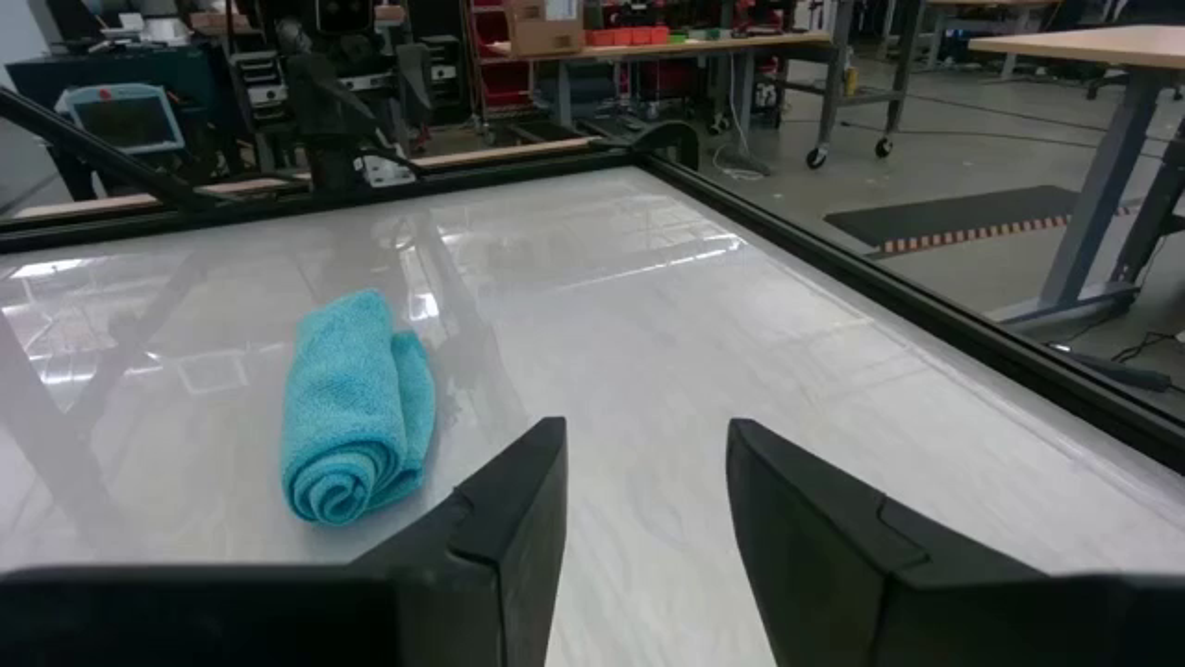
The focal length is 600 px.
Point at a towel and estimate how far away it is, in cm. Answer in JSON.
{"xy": [360, 395], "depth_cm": 28.4}
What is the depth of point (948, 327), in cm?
39.9
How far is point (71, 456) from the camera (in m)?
0.324
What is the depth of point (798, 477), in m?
0.080
